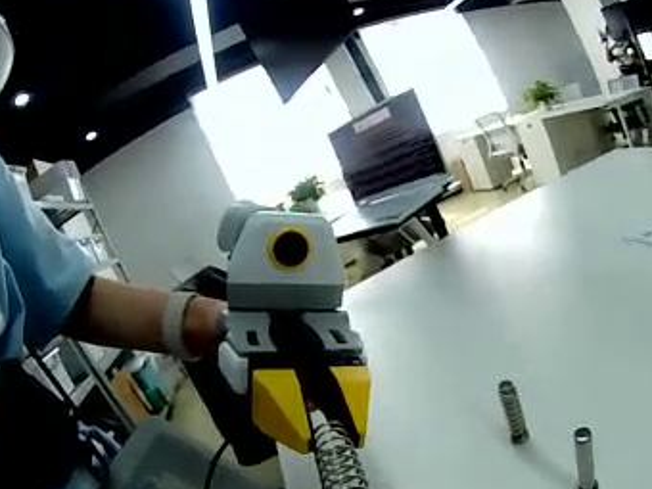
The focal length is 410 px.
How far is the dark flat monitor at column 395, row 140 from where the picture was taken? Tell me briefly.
1.02 meters.

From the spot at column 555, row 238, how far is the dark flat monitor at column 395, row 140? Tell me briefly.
Approximately 0.52 meters.

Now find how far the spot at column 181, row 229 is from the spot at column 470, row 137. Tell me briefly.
It's about 3.32 meters.

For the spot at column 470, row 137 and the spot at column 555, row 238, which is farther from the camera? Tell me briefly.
My answer is the spot at column 470, row 137.

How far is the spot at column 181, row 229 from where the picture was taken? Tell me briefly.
I'd say 4.28 meters.

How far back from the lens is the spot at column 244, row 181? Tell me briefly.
I'd estimate 4.38 meters.

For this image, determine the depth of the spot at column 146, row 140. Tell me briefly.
Roughly 4.22 meters.

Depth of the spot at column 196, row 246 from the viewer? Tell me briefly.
The spot at column 196, row 246 sits about 4.30 meters away.

